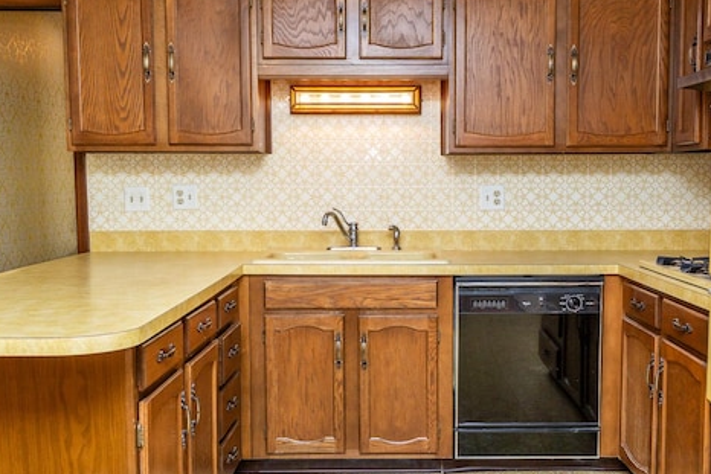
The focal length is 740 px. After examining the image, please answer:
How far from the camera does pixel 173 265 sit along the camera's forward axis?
2987 mm

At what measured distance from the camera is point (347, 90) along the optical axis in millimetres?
3364

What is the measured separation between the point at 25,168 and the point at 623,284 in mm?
3343

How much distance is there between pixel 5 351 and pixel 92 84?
1909 millimetres

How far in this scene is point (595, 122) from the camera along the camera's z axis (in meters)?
3.18

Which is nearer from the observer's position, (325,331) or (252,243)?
(325,331)

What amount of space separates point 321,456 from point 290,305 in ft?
2.09

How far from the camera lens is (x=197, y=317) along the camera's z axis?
7.65 ft

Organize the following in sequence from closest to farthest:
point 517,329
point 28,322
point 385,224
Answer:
1. point 28,322
2. point 517,329
3. point 385,224

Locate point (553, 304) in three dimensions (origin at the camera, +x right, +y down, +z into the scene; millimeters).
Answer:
(788, 268, 2919)

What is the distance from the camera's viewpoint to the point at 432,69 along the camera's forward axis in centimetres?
319

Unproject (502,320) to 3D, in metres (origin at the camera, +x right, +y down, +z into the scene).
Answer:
(0.59, 0.33, 2.93)

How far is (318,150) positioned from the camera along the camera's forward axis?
356cm

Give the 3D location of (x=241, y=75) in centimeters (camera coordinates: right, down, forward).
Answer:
(-48, -69, 320)

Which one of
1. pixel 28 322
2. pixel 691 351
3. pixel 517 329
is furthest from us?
pixel 517 329

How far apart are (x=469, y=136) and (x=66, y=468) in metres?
2.09

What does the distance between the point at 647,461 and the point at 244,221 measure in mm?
2053

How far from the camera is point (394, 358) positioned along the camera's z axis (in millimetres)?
3005

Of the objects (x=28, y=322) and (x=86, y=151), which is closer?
(x=28, y=322)

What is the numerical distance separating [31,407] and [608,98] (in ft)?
8.28

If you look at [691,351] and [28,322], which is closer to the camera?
[28,322]

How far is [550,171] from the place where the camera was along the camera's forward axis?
11.5ft

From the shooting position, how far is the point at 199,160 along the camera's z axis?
3570 mm
